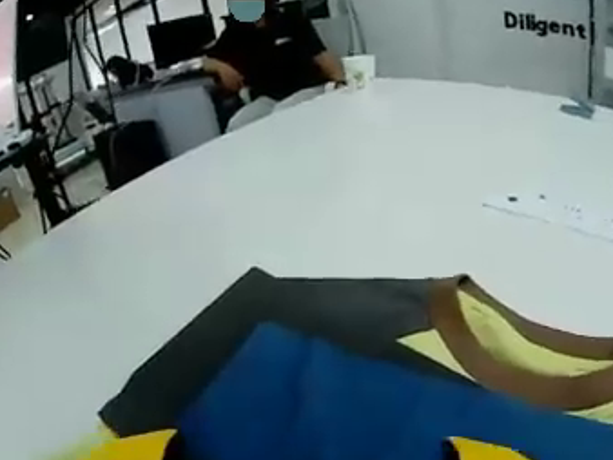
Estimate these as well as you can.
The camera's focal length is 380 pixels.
point (x=153, y=218) z-depth:
40.4cm.
point (x=120, y=419)/point (x=548, y=37) closer to camera:
Point (x=120, y=419).
point-to-point distance point (x=120, y=419)–point (x=316, y=151):
40.3cm.
point (x=505, y=267) camera distance:
24.7cm.
